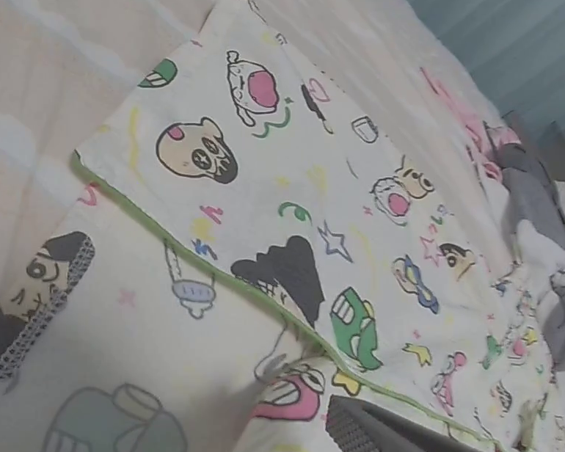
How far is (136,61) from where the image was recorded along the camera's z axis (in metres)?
0.18

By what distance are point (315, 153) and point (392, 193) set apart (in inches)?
3.60

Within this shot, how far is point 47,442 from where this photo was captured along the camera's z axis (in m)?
0.08

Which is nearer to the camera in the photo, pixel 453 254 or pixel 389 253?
pixel 389 253

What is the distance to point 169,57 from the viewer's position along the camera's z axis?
0.20 m

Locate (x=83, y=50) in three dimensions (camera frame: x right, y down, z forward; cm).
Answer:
(-9.3, -8.9, 15.9)

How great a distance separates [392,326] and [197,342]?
12.7cm

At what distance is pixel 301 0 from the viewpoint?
406mm

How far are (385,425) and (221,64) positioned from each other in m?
0.21

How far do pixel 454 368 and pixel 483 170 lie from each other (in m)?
0.42

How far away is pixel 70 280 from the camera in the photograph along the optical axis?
4.32 inches

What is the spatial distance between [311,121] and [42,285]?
7.37 inches

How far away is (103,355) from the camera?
105mm

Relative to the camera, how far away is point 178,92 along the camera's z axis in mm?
186

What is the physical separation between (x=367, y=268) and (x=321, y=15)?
33.3 cm

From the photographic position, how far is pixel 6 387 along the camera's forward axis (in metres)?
0.08

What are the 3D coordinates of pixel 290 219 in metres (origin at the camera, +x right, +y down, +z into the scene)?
(0.004, -0.003, 0.192)

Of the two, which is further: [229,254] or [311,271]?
[311,271]

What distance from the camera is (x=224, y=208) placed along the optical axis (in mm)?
169

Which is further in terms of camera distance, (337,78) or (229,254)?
(337,78)

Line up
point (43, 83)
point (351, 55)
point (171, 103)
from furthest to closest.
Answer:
point (351, 55)
point (171, 103)
point (43, 83)

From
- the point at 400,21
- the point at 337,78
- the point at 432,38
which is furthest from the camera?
the point at 432,38

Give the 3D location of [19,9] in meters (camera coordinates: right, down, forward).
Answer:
(-0.123, -0.112, 0.141)
